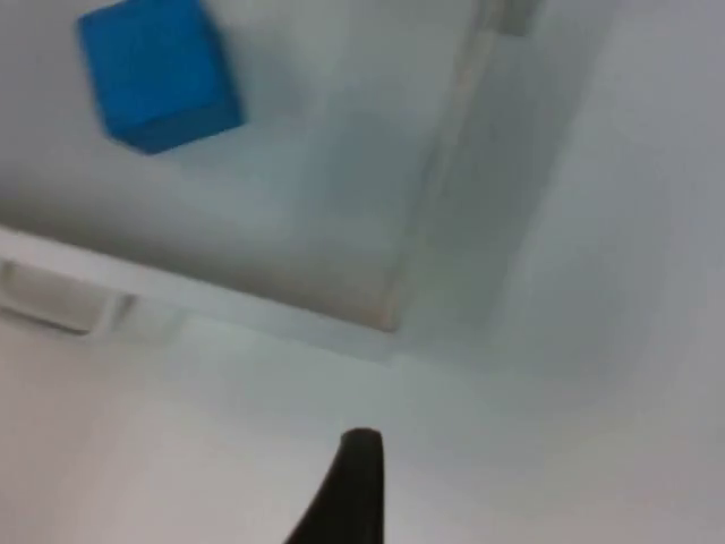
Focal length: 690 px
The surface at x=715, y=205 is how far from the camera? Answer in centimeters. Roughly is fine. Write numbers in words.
thirty-three centimetres
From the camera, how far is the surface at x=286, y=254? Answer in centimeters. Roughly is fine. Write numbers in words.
thirty-four centimetres
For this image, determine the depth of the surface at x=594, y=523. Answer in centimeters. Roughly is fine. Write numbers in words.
thirty-two centimetres
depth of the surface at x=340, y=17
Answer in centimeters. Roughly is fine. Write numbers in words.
thirty-five centimetres
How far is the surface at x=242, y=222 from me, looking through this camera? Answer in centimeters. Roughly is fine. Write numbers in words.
thirty-four centimetres
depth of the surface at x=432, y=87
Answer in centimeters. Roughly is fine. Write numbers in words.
thirty-five centimetres
